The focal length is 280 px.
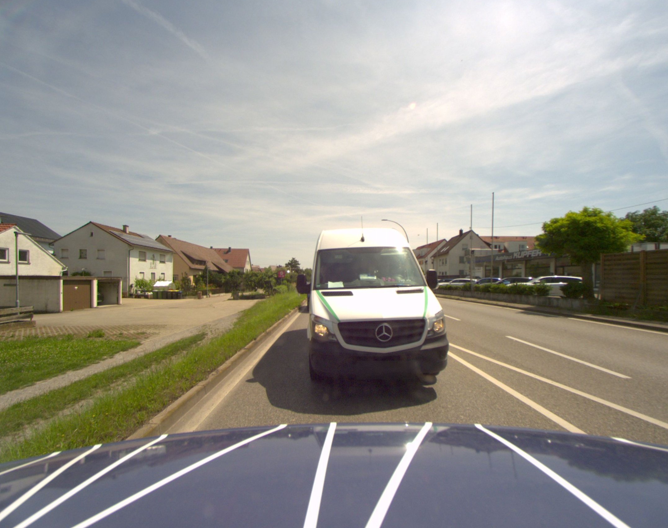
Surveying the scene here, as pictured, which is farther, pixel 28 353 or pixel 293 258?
pixel 293 258

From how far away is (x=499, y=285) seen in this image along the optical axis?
17110 mm

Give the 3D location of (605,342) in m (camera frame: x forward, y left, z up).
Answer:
(6.70, -6.55, -1.90)

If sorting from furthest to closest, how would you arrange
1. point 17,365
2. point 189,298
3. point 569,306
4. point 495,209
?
point 189,298, point 495,209, point 569,306, point 17,365

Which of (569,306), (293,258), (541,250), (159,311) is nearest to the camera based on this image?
(569,306)

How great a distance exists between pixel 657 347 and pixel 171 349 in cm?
1229

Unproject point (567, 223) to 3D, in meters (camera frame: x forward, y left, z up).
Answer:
(12.30, -10.07, 1.72)

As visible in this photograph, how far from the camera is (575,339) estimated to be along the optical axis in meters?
7.11

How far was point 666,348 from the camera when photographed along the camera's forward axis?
605cm

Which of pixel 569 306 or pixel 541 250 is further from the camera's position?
pixel 541 250

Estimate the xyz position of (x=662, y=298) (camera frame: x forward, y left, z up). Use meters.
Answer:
(8.41, -9.86, -1.04)

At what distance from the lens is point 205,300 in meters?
32.5

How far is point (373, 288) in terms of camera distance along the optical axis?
4570mm

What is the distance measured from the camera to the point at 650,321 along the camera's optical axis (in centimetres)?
838

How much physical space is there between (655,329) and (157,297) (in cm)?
4045

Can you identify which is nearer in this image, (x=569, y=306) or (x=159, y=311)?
(x=569, y=306)

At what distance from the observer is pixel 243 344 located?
6.41 m

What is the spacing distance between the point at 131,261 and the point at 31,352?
32.9 metres

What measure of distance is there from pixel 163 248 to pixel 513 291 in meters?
44.6

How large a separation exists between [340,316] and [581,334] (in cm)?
804

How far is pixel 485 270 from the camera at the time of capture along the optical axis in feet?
131

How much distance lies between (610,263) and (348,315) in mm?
11632

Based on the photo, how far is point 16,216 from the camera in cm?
3783
